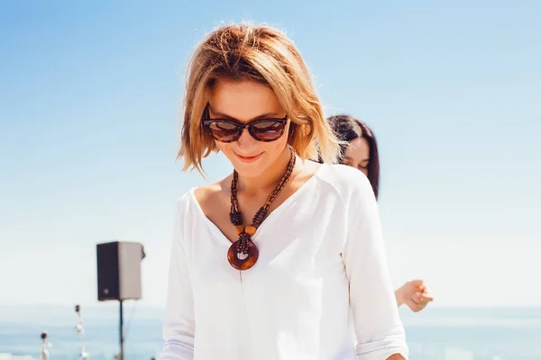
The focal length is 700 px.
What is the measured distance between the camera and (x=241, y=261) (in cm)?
156

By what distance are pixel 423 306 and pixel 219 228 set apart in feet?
5.22

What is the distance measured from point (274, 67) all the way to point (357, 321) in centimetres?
59

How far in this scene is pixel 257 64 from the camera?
4.86 ft

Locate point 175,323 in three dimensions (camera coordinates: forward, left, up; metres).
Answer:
(1.76, 0.24, -0.36)

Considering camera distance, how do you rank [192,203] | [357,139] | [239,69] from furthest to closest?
1. [357,139]
2. [192,203]
3. [239,69]

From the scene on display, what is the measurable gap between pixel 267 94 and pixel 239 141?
0.41ft

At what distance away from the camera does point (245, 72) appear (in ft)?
4.91

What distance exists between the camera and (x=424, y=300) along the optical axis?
10.00ft

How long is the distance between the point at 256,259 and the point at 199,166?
0.31 metres

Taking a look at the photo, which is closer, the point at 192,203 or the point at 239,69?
the point at 239,69

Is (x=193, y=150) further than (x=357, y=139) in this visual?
No

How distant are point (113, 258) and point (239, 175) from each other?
680cm

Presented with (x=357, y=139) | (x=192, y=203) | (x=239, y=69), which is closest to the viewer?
(x=239, y=69)

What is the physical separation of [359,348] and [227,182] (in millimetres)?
544

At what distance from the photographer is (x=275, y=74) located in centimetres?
148

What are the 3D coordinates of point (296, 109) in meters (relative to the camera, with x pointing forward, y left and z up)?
(1.54, -0.06, 0.16)

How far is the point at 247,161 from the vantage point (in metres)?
1.59

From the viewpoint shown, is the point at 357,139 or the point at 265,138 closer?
the point at 265,138

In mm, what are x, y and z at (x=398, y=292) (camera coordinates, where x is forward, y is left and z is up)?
(3135, -573, -501)

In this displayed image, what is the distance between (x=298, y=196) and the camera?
5.39 ft

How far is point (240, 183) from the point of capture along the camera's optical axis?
1773 mm

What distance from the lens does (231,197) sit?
1.74 m
